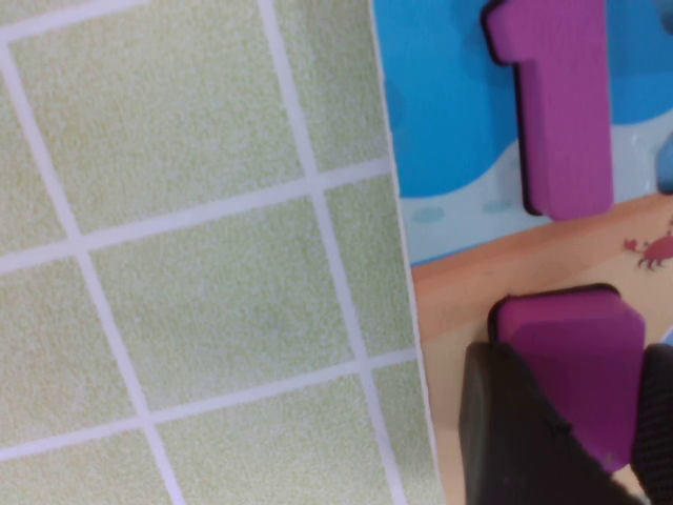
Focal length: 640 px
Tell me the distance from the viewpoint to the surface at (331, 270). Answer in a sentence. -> It's about 13.1 centimeters away.
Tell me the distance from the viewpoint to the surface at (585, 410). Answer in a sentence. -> It's about 11.3 centimeters away.
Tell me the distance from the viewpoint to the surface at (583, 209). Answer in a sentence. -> It's about 10.3 centimeters away.
